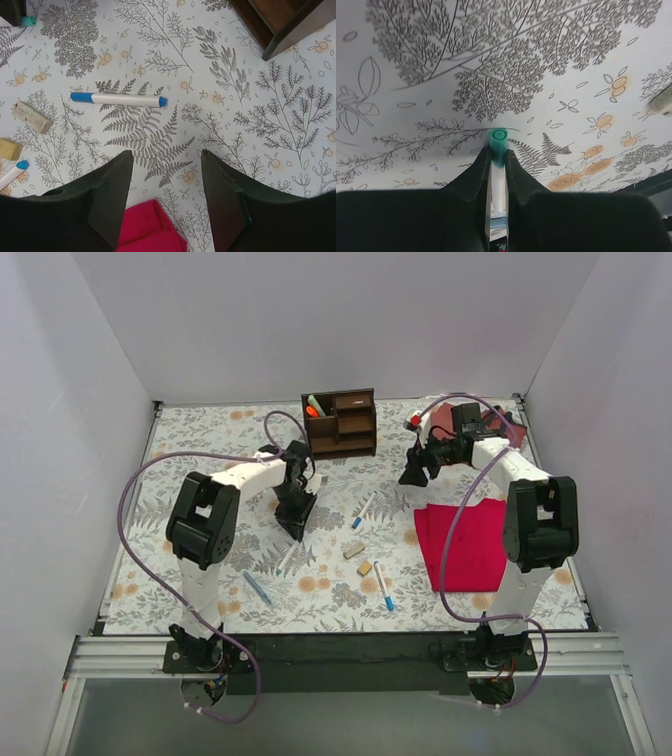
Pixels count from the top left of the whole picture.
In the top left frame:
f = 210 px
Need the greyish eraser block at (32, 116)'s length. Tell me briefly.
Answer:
It measures roughly 2.2 in.
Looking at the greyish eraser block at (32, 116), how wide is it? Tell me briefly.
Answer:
0.9 in wide.
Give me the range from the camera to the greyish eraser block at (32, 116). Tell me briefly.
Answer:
Roughly 10.4 in.
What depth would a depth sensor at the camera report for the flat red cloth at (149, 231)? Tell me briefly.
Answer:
Somewhere near 8.9 in.
